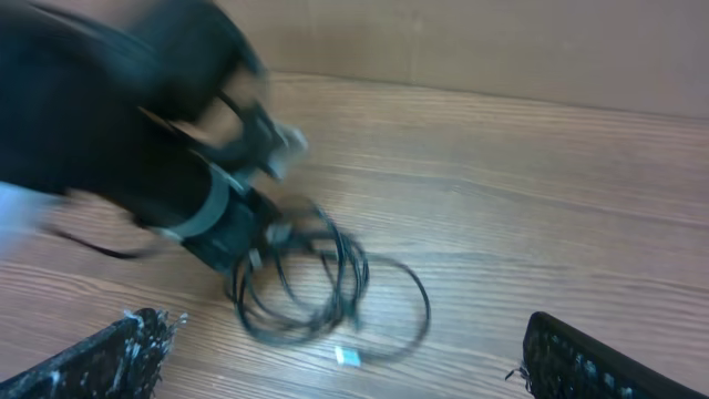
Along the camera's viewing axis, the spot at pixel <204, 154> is 0.260 m out.
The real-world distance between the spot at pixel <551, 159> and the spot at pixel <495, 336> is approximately 0.265 m.
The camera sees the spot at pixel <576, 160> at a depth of 0.514 m.
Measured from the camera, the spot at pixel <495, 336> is 0.431 m away.
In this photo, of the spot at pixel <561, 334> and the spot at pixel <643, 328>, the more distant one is the spot at pixel <643, 328>.
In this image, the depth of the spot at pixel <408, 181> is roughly 0.514 m.
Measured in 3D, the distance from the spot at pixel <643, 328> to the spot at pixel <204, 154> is 0.520 m.
